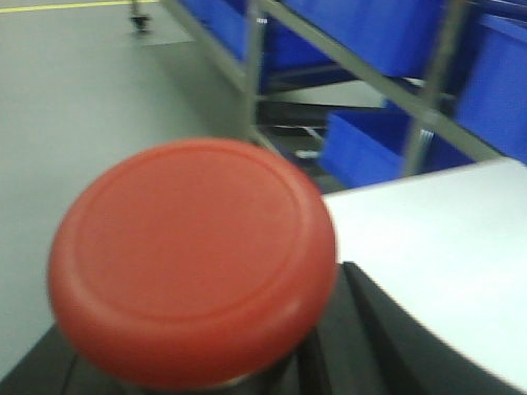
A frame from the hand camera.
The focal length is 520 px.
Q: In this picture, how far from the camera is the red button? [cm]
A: 7.2 cm
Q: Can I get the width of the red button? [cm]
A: 4.1 cm
